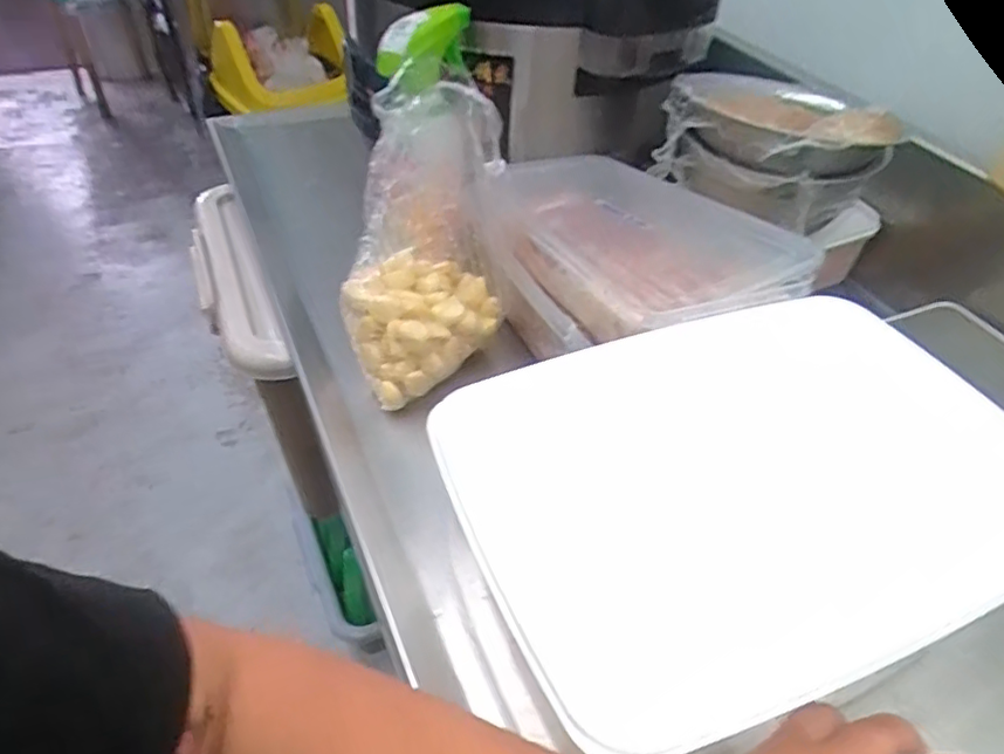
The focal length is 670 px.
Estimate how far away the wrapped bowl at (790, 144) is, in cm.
58.9
